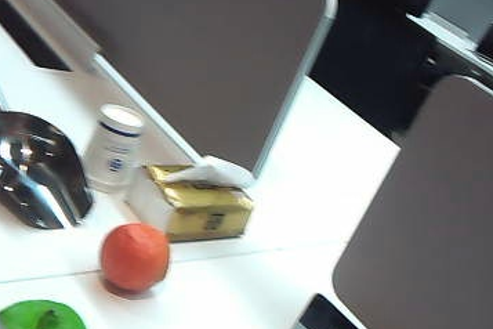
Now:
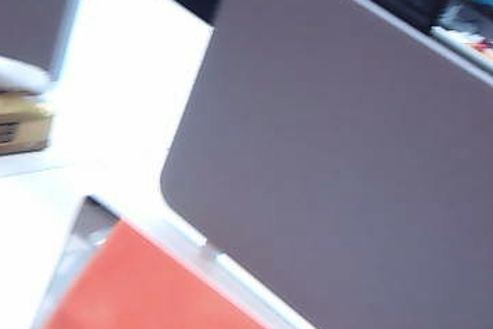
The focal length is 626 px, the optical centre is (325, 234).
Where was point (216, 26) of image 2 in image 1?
[403, 146]
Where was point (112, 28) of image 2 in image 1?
[295, 130]
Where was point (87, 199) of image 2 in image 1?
[316, 297]
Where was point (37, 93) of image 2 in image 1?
[242, 189]
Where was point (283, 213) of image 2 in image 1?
[449, 315]
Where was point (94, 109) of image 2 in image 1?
[279, 203]
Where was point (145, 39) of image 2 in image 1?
[322, 141]
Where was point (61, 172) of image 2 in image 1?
[252, 257]
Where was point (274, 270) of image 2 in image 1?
out of view
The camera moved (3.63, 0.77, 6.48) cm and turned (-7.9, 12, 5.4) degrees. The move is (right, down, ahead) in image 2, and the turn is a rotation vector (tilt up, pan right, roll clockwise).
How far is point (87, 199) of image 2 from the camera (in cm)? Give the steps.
Same point in image 1: (316, 297)
Lens distortion: small
Without the rotation = (316, 297) rotated by (7.9, -12, -5.4) degrees = (185, 218)
Disparity in x = 185 - 87 = 98 px
Pixels from centre = 185 - 325 = -140 px
Depth = (focal length · move right - pixels from centre · move ahead) / disparity = (626 · 3.63 - (-140) · 6.48) / 98 = (2272.38 - (-907.2)) / 98 = 3179.58 / 98 = 32.4 cm
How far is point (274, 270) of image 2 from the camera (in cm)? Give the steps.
Same point in image 1: out of view, so can't triangulate
Estimated depth ≈ 69.4 cm
